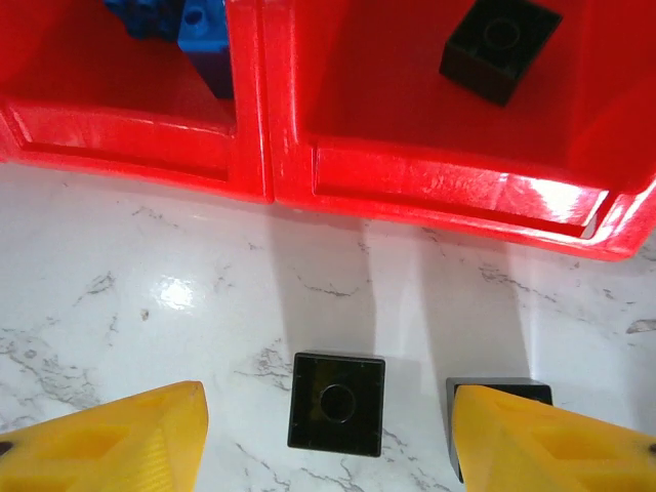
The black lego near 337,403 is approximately 3.1 centimetres in width.
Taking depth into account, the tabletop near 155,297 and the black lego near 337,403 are 9.5 centimetres apart.
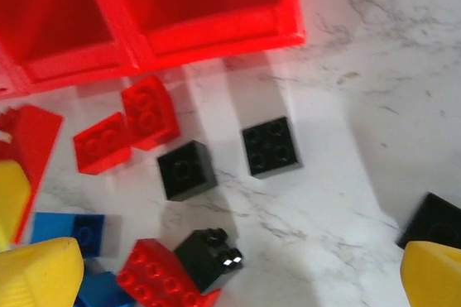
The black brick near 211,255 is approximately 3.2 centimetres in width.
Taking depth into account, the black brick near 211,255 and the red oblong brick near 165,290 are 4.1 centimetres apart.
